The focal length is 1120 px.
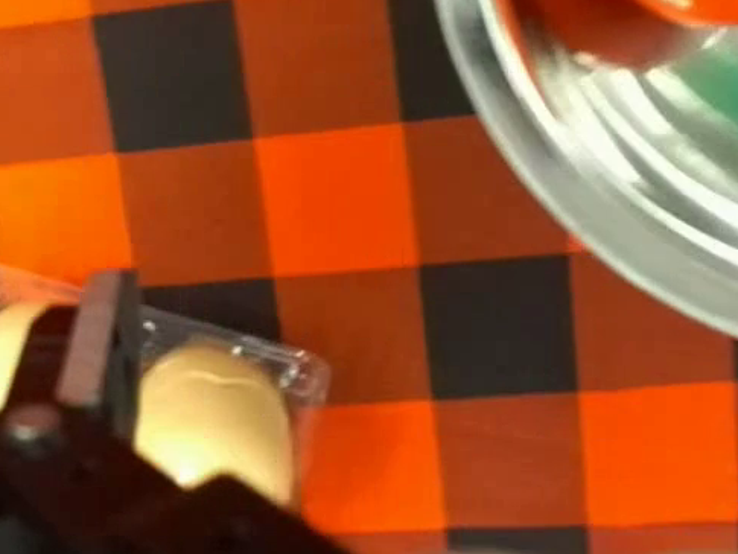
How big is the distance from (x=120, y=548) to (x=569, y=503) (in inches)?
10.04

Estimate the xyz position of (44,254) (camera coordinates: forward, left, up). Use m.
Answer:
(0.319, 0.095, 0.006)

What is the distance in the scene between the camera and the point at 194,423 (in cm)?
27.9

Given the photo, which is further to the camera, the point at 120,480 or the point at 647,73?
the point at 647,73

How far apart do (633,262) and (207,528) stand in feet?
0.588

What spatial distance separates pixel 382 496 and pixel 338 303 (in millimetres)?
61

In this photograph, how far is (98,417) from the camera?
12.0 centimetres

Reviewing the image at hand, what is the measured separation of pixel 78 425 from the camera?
0.115 metres

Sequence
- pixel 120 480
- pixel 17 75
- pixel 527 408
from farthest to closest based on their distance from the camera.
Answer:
pixel 527 408 > pixel 17 75 > pixel 120 480

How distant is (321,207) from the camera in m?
0.310

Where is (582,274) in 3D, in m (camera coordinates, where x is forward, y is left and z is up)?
(0.312, -0.057, 0.001)

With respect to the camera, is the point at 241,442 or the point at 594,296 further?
the point at 594,296

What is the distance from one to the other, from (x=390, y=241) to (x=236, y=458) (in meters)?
0.076

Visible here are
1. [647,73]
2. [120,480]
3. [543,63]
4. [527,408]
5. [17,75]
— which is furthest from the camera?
[527,408]

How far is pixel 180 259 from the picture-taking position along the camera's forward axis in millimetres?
317

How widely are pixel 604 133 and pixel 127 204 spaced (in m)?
0.135

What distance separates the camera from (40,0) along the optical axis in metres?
0.295

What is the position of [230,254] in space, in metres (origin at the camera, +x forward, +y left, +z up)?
(0.316, 0.040, 0.006)

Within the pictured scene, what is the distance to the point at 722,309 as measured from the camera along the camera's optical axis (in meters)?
0.256

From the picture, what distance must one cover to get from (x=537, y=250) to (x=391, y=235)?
0.039m

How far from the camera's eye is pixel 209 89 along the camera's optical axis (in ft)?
0.987

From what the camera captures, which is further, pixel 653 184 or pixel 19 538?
pixel 653 184

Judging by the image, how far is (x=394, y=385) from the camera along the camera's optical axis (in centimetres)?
32.5
